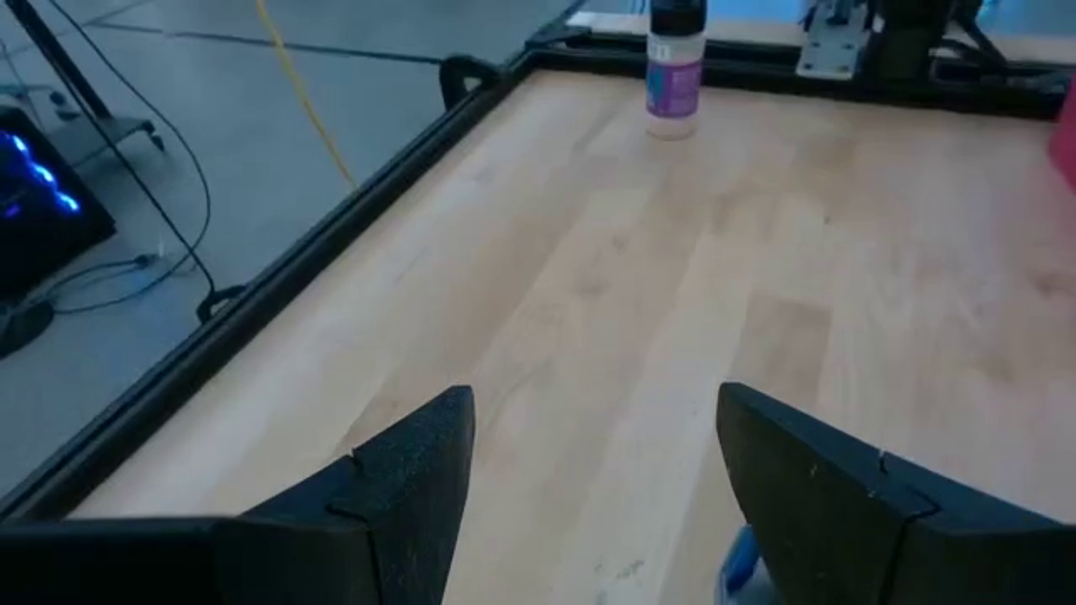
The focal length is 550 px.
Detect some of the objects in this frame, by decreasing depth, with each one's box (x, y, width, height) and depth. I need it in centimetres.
- black tripod stand: [5, 0, 158, 166], 256.5 cm
- purple labeled bottle: [646, 0, 60, 139], 43.7 cm

